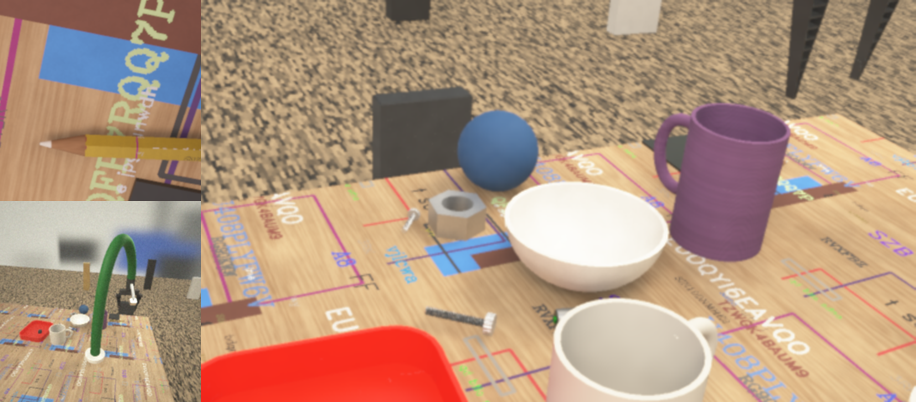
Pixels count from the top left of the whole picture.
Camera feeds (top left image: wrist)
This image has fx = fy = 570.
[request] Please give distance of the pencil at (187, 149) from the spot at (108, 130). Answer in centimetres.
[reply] Close to 2.9 centimetres.
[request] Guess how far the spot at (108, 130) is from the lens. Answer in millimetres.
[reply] About 211 millimetres from the camera.
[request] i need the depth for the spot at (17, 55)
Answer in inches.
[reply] Maybe 7.7 inches.
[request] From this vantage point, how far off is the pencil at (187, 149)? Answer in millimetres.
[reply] The depth is 207 millimetres.
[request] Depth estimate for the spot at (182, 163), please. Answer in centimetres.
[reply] That's 21.9 centimetres.
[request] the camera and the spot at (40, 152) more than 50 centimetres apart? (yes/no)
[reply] no
